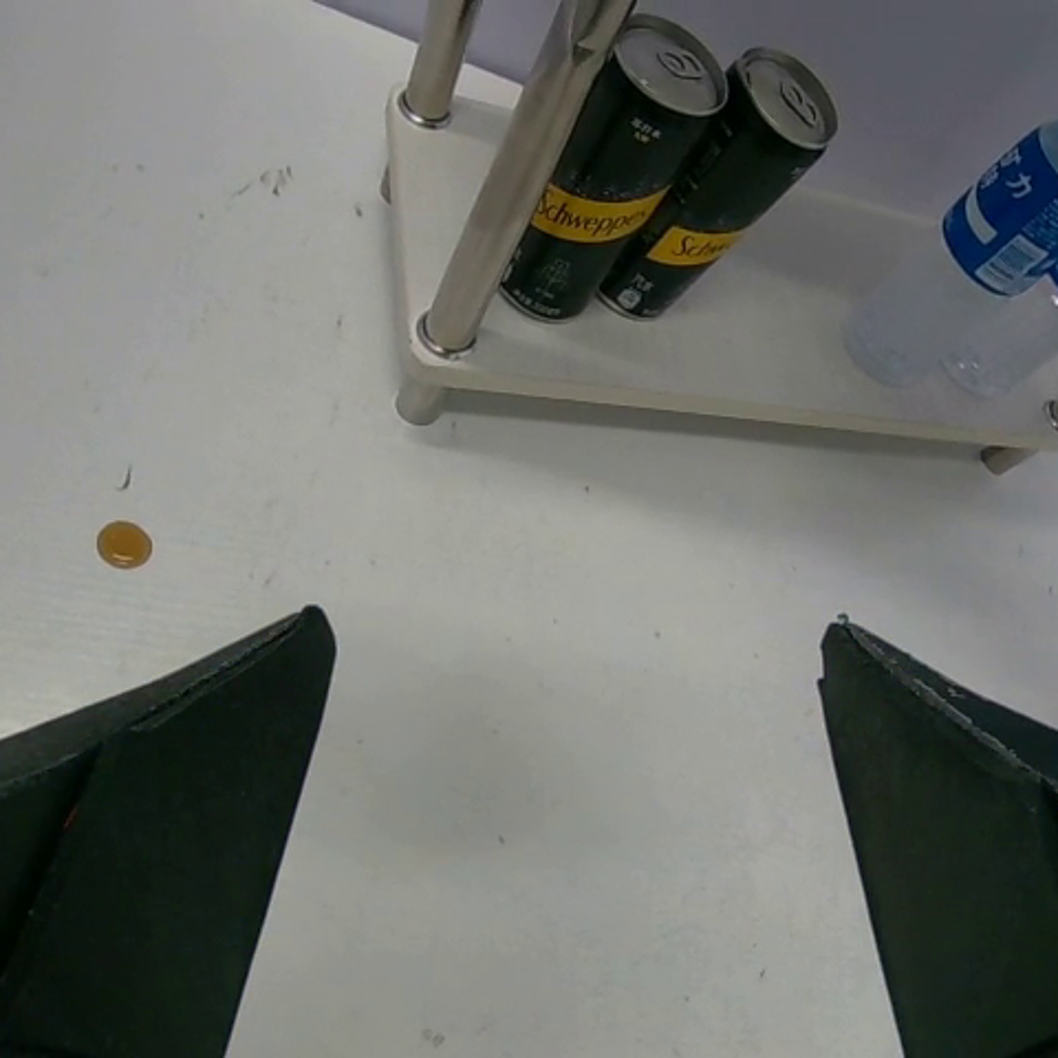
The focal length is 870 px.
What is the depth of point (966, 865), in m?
0.090
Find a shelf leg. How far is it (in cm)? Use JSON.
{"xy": [583, 31], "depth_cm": 28.0}
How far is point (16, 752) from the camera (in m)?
0.085
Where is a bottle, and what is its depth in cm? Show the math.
Position in the image: (1030, 210)
Edge pixels: (974, 187), (1051, 264)
Span in the image = √((1051 − 974)² + (264 − 187)²) = 109 px
Physical span ≈ 5.9 cm
Distance from the camera = focal length × physical span / span in the image = 870 × 5.9 / 109 = 47.1 cm
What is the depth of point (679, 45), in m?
0.363
